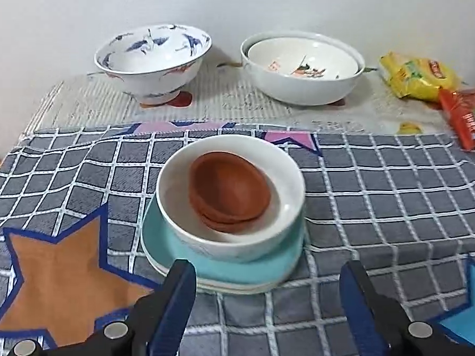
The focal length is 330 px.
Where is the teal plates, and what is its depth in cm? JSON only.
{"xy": [219, 266], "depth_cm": 26.2}
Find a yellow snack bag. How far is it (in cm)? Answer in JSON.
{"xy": [418, 74], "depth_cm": 51.3}
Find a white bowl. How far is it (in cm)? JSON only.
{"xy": [288, 187], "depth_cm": 28.5}
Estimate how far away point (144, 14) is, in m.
0.482
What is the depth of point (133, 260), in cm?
28.0
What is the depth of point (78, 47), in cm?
49.2
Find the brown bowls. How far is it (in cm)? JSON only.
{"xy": [227, 189], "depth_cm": 28.6}
